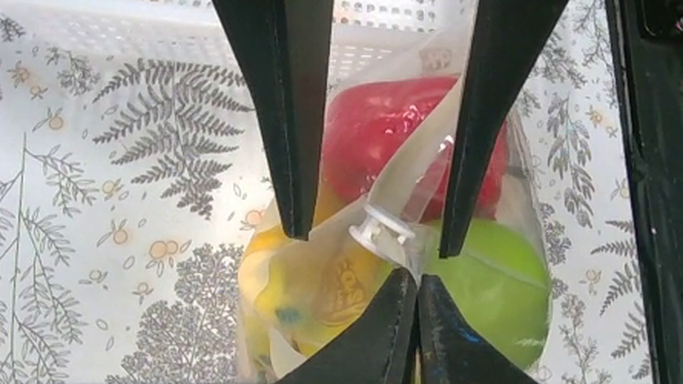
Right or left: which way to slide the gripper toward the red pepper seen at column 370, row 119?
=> Left.
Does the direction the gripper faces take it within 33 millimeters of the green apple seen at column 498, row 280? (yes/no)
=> No.
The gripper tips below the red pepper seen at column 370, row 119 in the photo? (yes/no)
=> Yes.
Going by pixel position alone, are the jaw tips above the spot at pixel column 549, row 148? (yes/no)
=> No.
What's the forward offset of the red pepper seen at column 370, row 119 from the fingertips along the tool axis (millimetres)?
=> 118 millimeters.
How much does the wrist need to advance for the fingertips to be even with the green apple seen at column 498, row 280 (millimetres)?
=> 44 millimeters.
